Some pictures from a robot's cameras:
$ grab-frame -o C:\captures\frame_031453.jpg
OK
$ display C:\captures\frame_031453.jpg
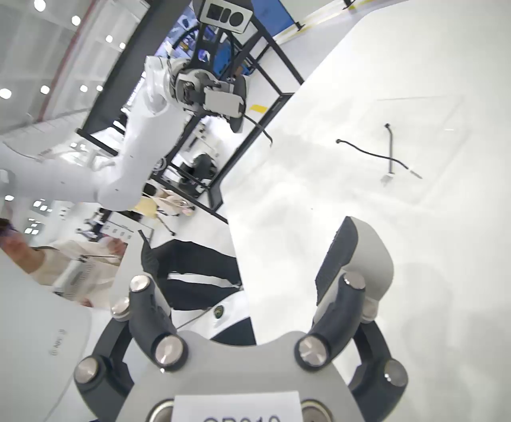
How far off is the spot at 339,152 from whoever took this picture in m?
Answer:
0.297
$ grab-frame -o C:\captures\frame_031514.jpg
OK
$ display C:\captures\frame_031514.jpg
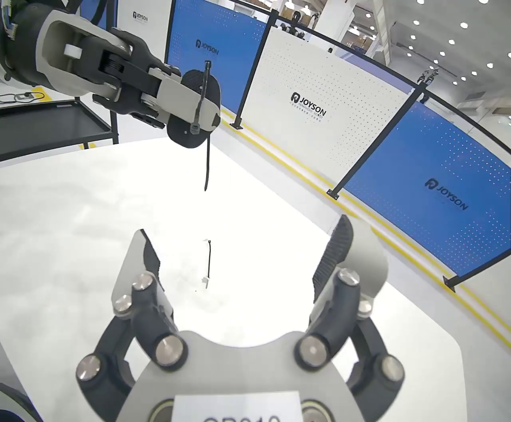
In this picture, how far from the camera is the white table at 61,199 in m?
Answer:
0.316
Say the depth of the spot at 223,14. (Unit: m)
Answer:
1.389
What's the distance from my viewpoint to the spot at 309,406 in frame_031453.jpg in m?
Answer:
0.049
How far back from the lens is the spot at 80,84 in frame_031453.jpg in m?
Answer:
3.093
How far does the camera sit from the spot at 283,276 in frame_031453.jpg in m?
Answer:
0.259
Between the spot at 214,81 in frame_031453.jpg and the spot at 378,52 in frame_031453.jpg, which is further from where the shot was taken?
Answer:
spot at 378,52 in frame_031453.jpg
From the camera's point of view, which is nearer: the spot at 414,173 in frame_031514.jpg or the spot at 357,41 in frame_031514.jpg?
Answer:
spot at 414,173 in frame_031514.jpg
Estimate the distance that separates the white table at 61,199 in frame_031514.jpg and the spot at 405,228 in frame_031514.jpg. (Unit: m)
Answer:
1.745
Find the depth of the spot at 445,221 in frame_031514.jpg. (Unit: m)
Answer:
1.206
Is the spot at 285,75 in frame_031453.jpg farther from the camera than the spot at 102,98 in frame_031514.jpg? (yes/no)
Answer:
yes
